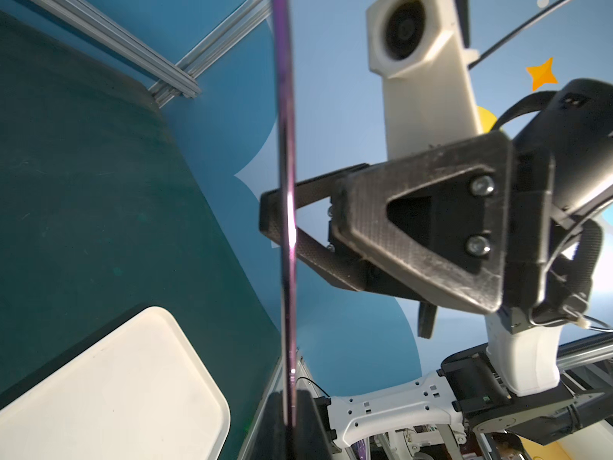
[request] Depth of the spot at pixel <86, 181> from the viewer?
[reply] approximately 14in
[request] Depth of the spot at pixel <146, 147> from the viewer?
[reply] approximately 20in
[request] Depth of the spot at pixel <120, 207> from the viewer?
[reply] approximately 15in
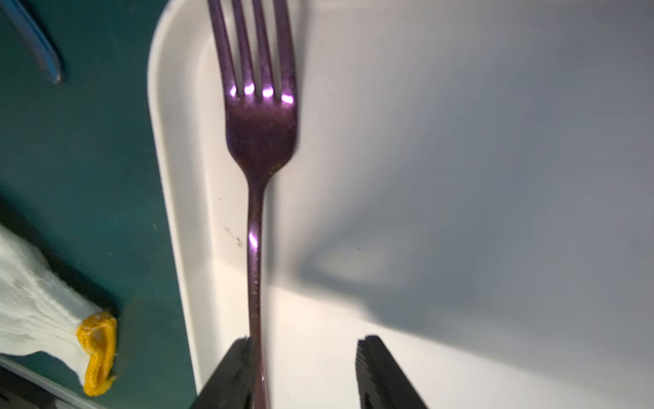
[request] Depth of the spot at pixel <257, 170> from the viewer?
[reply] approximately 4in
[request] Depth of the spot at pixel <183, 283> from the viewer?
[reply] approximately 4in
[request] Depth of the spot at pixel <443, 295> from the viewer?
[reply] approximately 4in
